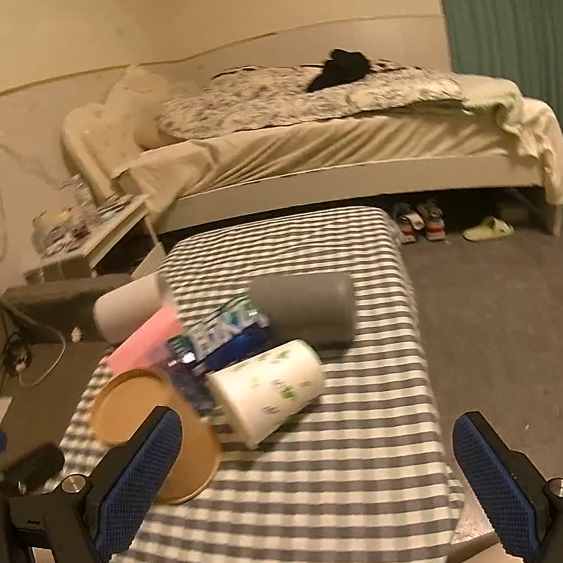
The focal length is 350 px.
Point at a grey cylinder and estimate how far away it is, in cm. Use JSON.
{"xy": [314, 308], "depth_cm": 32.6}
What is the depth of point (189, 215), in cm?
140.5
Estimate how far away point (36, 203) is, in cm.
103.4
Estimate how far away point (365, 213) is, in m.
0.59
